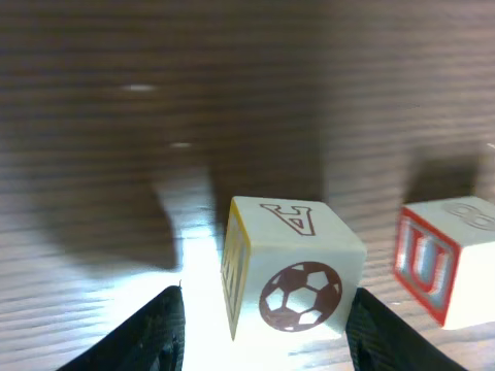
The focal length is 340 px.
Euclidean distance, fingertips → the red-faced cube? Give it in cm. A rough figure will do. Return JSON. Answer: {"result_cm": 6}
